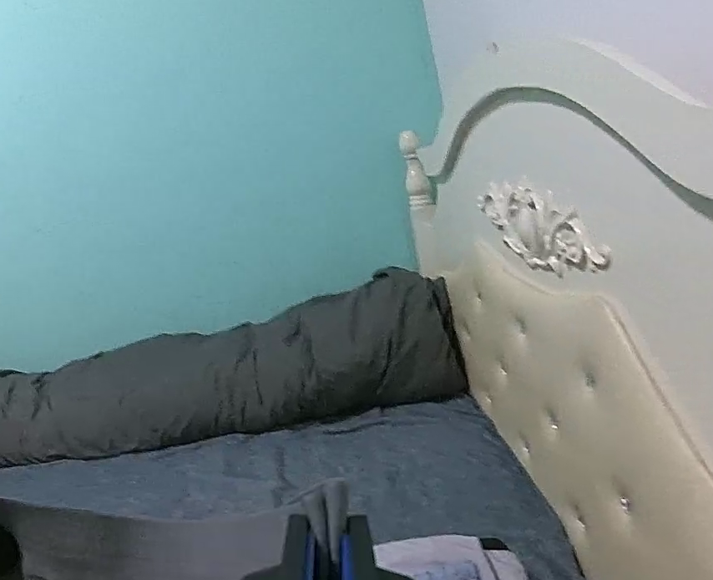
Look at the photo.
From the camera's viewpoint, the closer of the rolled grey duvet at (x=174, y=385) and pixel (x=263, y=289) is the rolled grey duvet at (x=174, y=385).
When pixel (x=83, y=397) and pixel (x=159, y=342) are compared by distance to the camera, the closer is pixel (x=83, y=397).
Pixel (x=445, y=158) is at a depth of 37.4 in.
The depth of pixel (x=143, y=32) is 48.3 in.
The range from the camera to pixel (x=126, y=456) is 41.4 in.
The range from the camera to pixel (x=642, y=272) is 16.4 in.
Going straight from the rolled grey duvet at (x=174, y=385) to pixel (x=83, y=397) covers 10.1 in.
